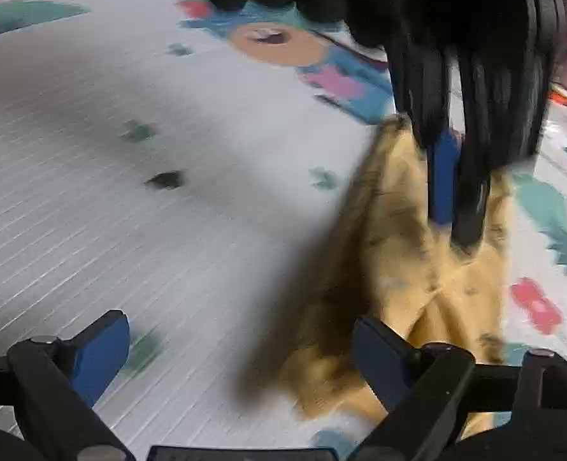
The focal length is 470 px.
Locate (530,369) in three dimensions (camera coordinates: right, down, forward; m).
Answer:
(0.049, 0.027, 0.082)

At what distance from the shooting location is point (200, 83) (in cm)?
37.6

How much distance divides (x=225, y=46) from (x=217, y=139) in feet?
0.584

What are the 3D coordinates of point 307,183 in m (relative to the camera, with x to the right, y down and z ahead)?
(0.017, -0.032, 0.327)

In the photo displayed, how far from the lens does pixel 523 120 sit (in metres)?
0.158

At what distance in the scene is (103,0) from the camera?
0.443 meters

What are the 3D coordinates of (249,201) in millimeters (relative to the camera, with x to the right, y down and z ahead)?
(-21, -18, 288)

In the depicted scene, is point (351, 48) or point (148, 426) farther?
point (351, 48)

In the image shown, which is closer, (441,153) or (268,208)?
(441,153)

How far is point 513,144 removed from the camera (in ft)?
0.543

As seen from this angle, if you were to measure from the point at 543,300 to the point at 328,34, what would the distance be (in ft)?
1.492

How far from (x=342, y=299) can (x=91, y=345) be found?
16.6 centimetres

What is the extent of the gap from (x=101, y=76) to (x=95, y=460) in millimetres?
330

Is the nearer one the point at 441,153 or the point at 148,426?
the point at 148,426

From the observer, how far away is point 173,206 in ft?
0.851

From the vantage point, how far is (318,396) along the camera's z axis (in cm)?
17.7

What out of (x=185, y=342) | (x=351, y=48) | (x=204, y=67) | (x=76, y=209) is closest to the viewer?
(x=185, y=342)

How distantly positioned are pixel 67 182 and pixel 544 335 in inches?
13.41

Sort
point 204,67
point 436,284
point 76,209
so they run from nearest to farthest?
point 76,209
point 436,284
point 204,67

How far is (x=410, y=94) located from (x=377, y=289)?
101 mm

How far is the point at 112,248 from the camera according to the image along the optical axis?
22.0 centimetres

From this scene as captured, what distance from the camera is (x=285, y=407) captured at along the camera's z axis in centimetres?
19.6

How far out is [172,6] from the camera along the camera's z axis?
1.614 ft
